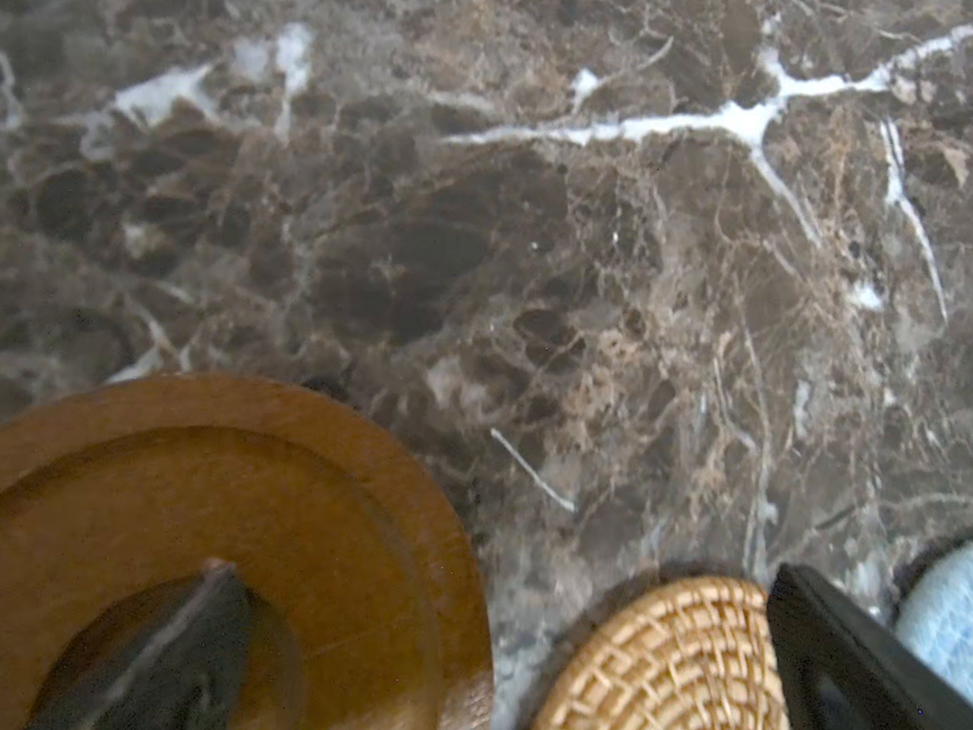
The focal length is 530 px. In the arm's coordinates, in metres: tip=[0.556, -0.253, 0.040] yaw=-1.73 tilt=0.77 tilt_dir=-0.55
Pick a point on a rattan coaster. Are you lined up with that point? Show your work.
Rattan coaster: at (660, 678)
Where the gripper would land if it went straight down: (477, 582)
Gap right in the image ≈ 0.044 m
Gap up in the image ≈ -0.023 m
Image right, in the arm's axes = (cos(yaw), sin(yaw)) = (cos(-1.73), sin(-1.73)) = (-0.159, -0.987)
Image up, in the arm's axes = (-sin(yaw), cos(yaw)) = (0.987, -0.159)
Move = gap right × image right + gap up × image up = 0.044 × (-0.159, -0.987) + (-0.023) × (0.987, -0.159) = (-0.030, -0.040) m
Target = tip + move = (0.556, -0.253) + (-0.030, -0.040) = (0.526, -0.293) m
Length of the move = √((-0.030)² + (-0.040)²) = 0.050 m
Lined up (within 0.02 m)? 0.050 ≥ 0.02, so no
